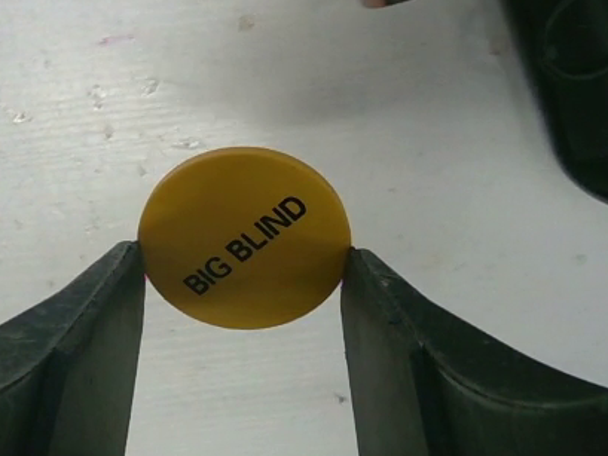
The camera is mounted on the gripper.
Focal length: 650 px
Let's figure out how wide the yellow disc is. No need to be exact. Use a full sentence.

The span of the yellow disc from edge to edge is 5 cm.

